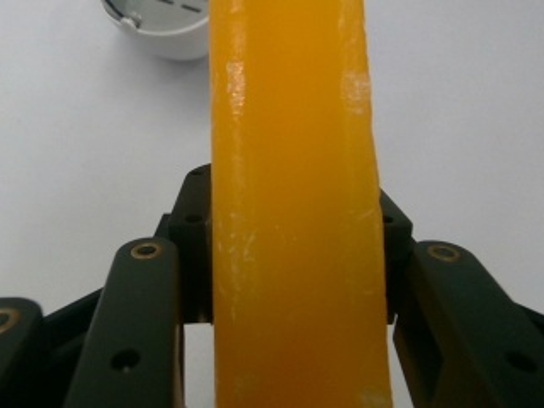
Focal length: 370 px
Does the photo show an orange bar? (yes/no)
Yes

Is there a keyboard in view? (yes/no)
No

